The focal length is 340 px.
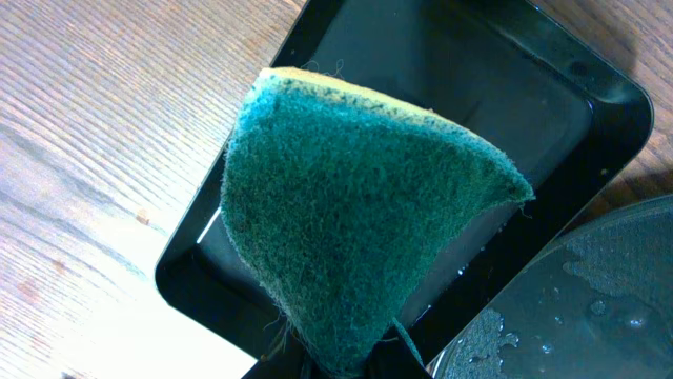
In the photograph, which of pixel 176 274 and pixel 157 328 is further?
pixel 157 328

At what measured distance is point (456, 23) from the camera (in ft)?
0.678

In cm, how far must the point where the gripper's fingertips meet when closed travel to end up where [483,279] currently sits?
16.3

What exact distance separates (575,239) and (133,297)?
13.53 inches

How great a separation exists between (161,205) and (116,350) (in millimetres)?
153

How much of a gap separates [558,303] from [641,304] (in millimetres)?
58

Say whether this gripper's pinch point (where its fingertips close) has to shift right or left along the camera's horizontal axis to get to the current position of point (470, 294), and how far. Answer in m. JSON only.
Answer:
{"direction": "right", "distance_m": 0.089}

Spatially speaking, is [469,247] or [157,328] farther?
[157,328]

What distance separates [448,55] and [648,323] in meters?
0.241

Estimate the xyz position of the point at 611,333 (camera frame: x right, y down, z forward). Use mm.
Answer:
(202, 106, 250)

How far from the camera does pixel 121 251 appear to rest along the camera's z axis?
27.4cm

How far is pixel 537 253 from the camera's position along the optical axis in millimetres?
198

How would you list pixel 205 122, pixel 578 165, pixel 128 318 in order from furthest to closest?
pixel 128 318 > pixel 205 122 > pixel 578 165

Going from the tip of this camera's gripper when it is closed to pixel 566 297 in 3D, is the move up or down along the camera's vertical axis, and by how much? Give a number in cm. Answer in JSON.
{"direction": "down", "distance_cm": 4.4}

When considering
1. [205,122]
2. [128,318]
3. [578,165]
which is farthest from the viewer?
[128,318]

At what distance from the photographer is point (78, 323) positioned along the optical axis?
0.299 m

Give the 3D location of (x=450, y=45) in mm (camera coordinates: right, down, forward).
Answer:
(69, -89, 211)

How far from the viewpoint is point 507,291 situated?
241 millimetres

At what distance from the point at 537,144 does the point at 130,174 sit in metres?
0.289

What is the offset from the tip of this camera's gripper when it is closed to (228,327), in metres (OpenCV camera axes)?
(-0.078, 0.065, 0.148)

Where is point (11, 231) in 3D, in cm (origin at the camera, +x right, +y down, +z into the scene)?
(-27.0, 3.4, 27.9)

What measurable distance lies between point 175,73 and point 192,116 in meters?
0.030

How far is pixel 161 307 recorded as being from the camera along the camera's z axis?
28.6 cm

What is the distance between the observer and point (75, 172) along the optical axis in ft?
0.849

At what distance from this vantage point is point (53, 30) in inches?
9.10

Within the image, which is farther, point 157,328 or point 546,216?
point 157,328

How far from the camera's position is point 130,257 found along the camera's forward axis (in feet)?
0.902
